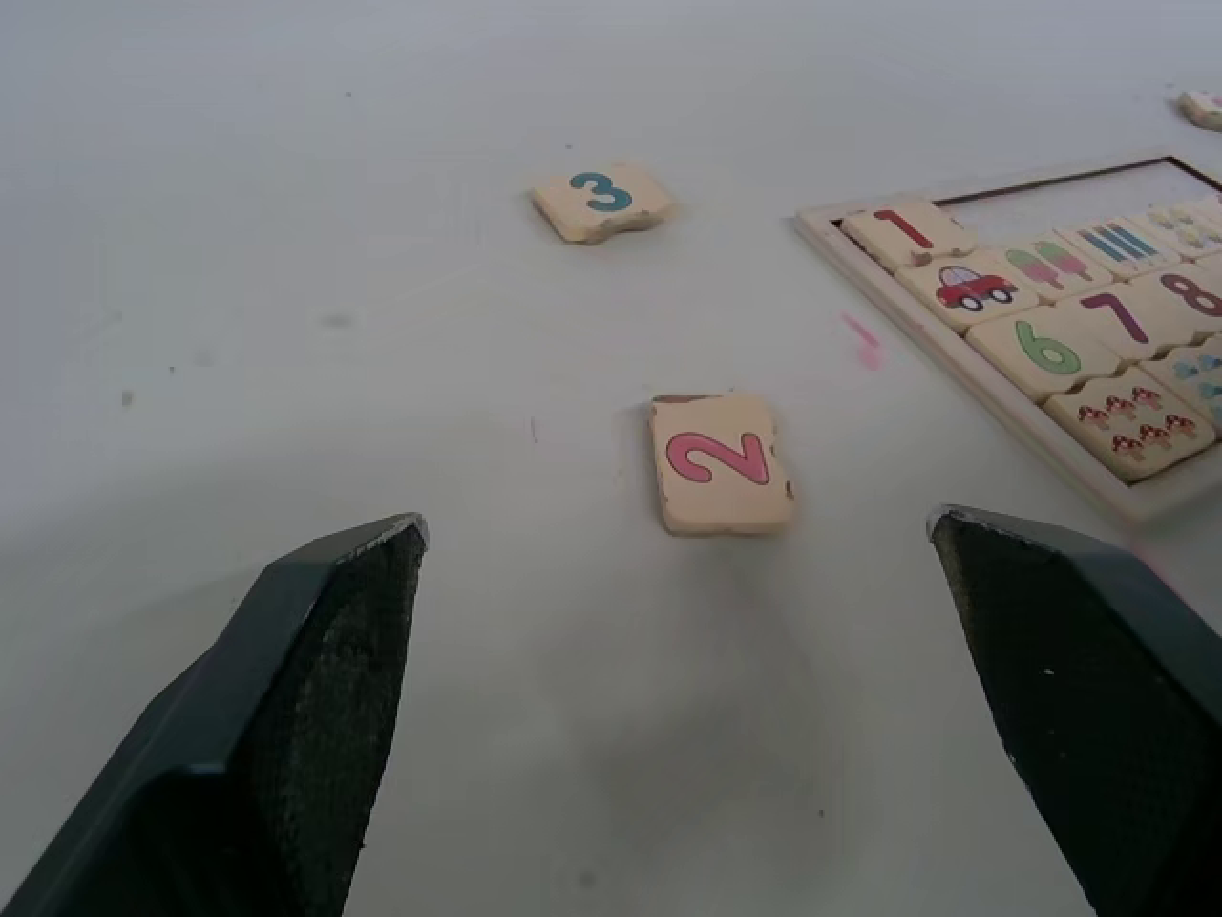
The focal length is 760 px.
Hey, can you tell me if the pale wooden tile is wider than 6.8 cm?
No.
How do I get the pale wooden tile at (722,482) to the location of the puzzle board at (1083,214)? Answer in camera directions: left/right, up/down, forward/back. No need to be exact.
Right: 14 cm, up: 9 cm, forward: 10 cm.
